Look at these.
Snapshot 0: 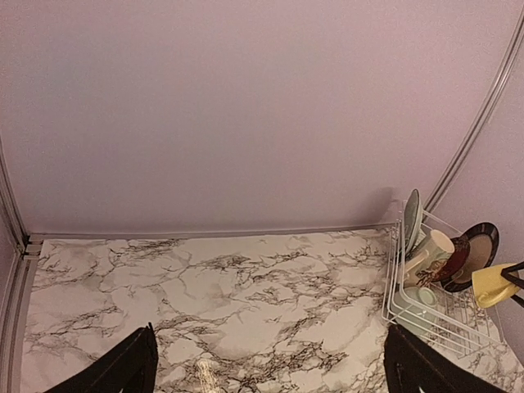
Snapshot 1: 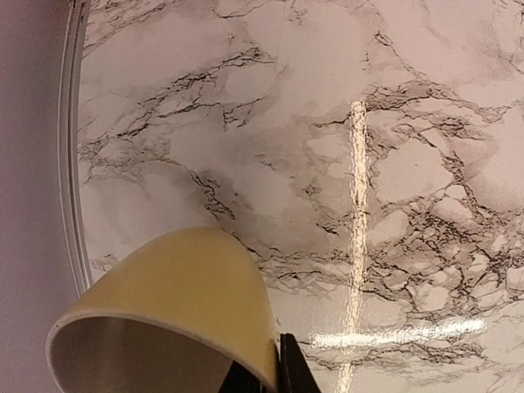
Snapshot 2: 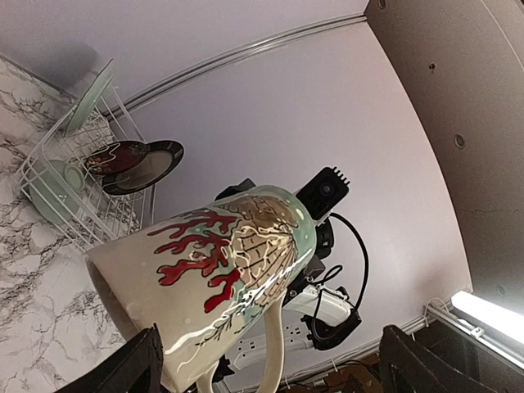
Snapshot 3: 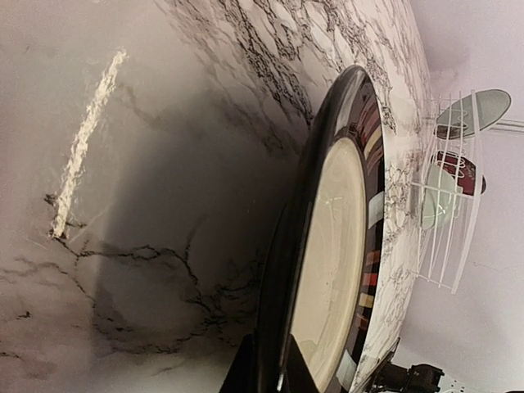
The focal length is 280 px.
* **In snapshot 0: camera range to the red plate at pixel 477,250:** 23.0in
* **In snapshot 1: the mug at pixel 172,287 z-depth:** 3.0in
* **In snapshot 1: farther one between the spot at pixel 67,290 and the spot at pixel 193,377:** the spot at pixel 67,290
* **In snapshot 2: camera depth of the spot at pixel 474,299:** 22.7in
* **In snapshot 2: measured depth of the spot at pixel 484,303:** 20.9in
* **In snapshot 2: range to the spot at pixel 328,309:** 18.5in
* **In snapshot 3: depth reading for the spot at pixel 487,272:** 24.5in
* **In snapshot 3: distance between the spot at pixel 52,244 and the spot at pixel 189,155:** 2.1in
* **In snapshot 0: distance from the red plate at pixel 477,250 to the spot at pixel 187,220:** 29.0in
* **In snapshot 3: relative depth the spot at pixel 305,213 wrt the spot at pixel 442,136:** -16.2in
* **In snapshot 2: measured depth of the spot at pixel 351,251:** 31.1in
